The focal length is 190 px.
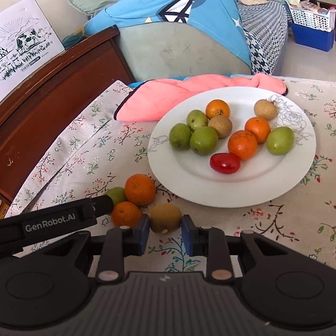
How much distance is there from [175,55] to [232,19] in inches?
6.35

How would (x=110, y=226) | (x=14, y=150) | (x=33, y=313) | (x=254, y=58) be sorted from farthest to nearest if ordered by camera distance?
1. (x=254, y=58)
2. (x=14, y=150)
3. (x=110, y=226)
4. (x=33, y=313)

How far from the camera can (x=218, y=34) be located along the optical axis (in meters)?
0.292

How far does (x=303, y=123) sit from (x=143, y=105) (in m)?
0.245

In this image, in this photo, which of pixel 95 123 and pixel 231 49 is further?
pixel 95 123

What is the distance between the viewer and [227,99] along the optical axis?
0.262 m

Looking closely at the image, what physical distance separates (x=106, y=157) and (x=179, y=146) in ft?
0.413

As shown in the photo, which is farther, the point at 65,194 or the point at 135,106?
the point at 135,106

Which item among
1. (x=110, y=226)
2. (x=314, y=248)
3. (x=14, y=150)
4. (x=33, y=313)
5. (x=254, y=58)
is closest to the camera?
(x=33, y=313)

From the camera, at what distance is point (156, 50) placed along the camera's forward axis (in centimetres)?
39.6

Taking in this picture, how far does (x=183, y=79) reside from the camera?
41.1 centimetres

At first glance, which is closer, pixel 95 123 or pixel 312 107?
pixel 312 107

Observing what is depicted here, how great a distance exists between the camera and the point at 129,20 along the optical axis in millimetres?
348

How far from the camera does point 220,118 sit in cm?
21.0

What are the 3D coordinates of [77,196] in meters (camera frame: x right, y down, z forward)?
(-0.130, 0.040, 0.252)

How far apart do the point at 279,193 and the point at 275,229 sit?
1.21 inches

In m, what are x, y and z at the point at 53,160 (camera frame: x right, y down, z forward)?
(-0.218, -0.016, 0.323)

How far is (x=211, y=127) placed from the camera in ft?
0.665

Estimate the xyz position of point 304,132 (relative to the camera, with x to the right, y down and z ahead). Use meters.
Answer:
(0.151, -0.040, 0.172)

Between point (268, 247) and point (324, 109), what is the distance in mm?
251

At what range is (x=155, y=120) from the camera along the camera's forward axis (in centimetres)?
30.2

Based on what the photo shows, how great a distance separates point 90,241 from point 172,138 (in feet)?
0.530

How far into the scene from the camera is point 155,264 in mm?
156
